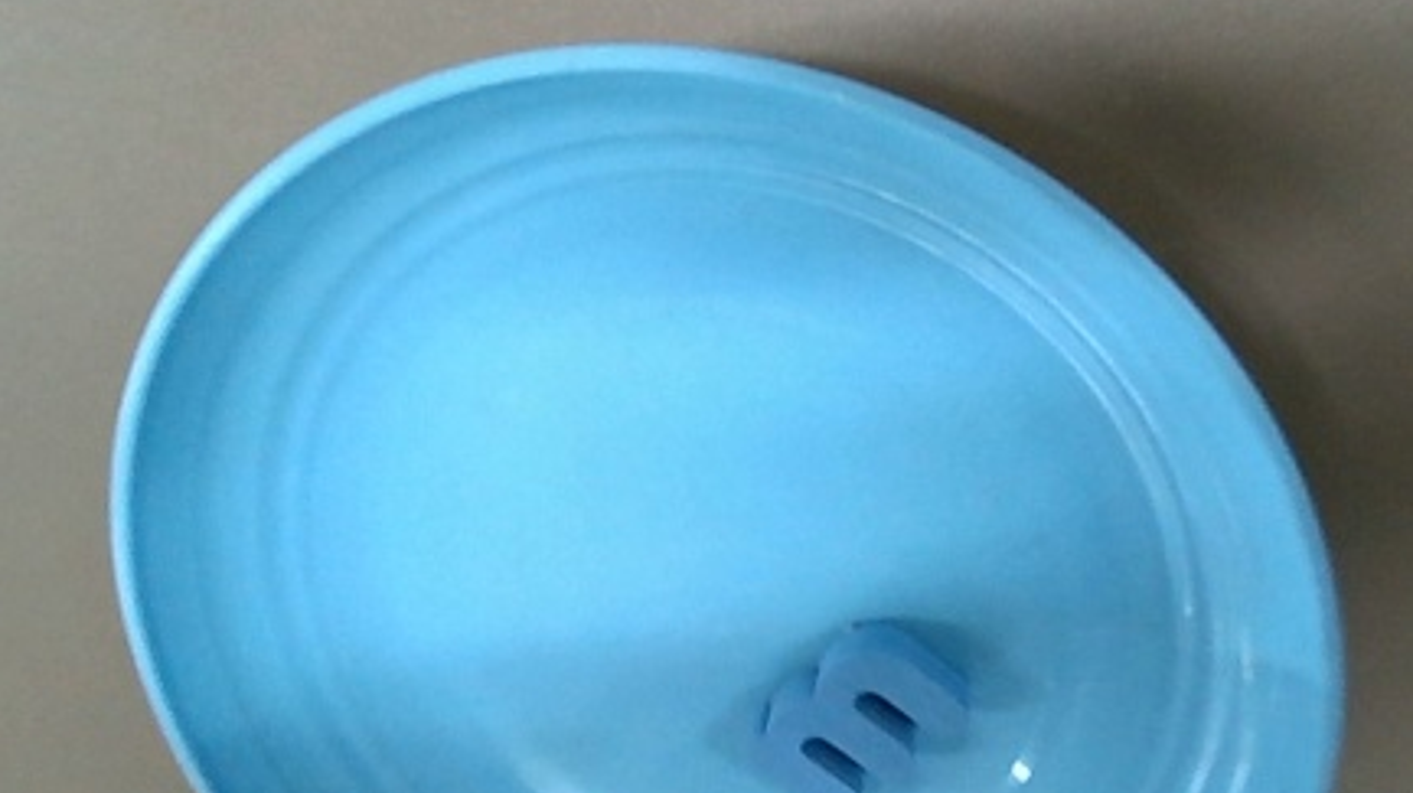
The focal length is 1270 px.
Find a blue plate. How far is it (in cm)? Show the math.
Position in the image: (435, 282)
Endpoints: (112, 502), (1337, 609)
Apparent size = √((1337 - 112)² + (609 - 502)²) = 1230 px
Real size ≈ 18.8 cm
Distance = focal length × real size / apparent size = 1270 × 18.8 / 1230 = 19.4 cm
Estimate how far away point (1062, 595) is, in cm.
20.2
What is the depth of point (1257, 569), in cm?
17.8
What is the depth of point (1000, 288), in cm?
18.0
